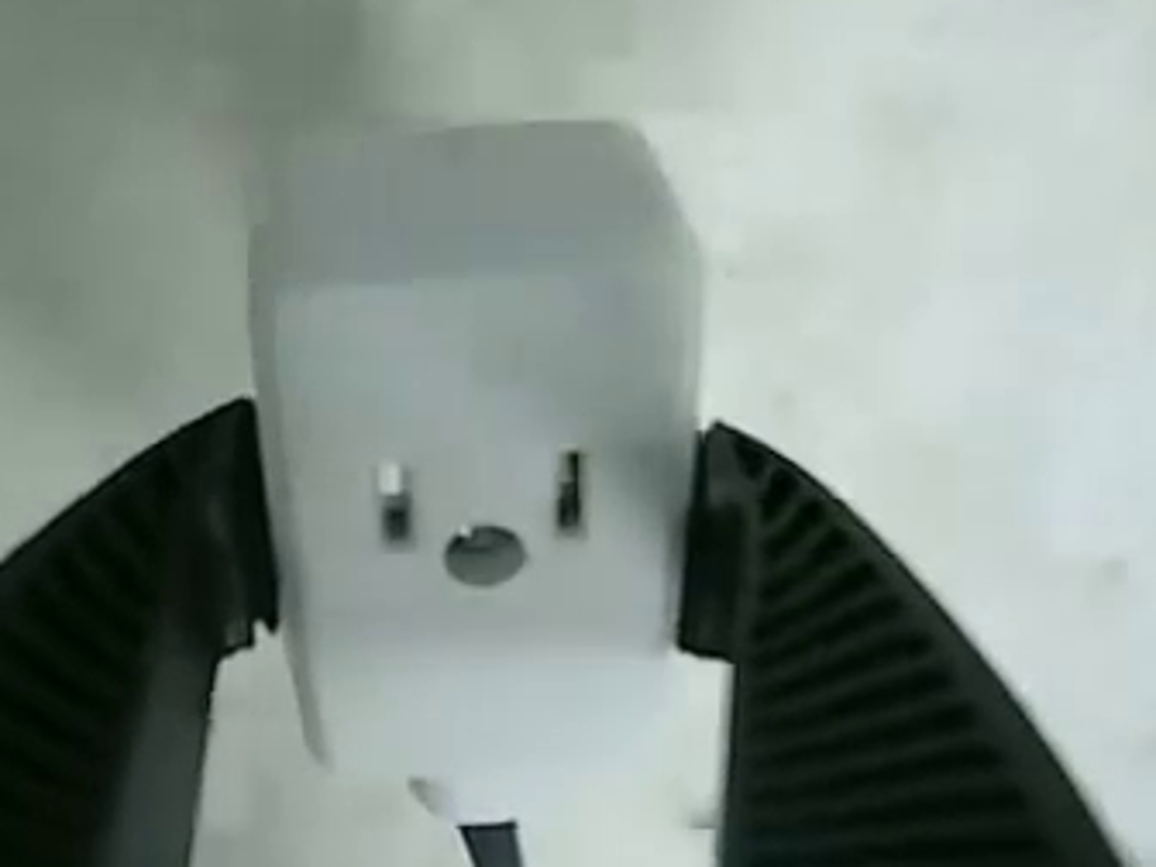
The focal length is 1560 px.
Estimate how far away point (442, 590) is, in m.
0.124
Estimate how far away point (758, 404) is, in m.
0.161
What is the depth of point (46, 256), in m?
0.162
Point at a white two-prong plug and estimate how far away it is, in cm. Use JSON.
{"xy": [476, 297], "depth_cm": 11.1}
